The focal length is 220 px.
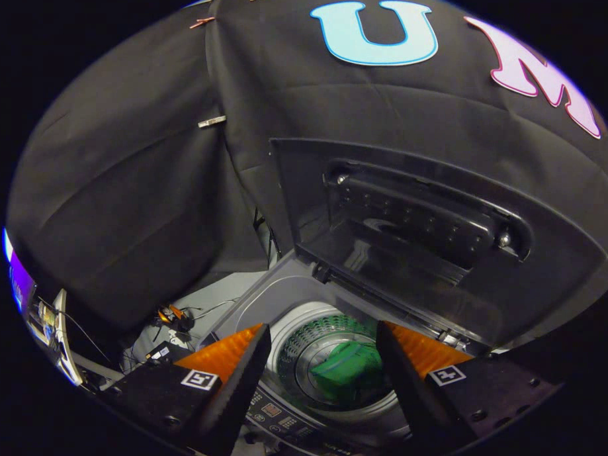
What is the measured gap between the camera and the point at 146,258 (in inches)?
31.67

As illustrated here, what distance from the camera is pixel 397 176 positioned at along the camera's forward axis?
15.3 centimetres

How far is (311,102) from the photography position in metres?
0.53

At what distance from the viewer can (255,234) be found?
110.2 cm

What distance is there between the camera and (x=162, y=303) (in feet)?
3.28

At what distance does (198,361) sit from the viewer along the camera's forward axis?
3.29 inches

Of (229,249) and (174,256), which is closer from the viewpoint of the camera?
(174,256)

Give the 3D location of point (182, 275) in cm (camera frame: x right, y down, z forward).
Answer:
(-66.0, 28.1, 101.5)

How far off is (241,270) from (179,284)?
38.0cm

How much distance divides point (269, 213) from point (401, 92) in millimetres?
774

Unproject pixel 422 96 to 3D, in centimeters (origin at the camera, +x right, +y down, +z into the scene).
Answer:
(25.2, -34.6, 34.2)

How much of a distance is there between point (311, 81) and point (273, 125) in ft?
0.80

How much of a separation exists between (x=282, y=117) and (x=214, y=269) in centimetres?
94.2

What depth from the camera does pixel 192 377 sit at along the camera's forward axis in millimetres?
63

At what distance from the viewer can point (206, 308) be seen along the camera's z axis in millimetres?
1028

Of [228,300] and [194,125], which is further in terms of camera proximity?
[228,300]

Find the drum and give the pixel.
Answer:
(318, 335)

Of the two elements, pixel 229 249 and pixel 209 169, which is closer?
pixel 209 169
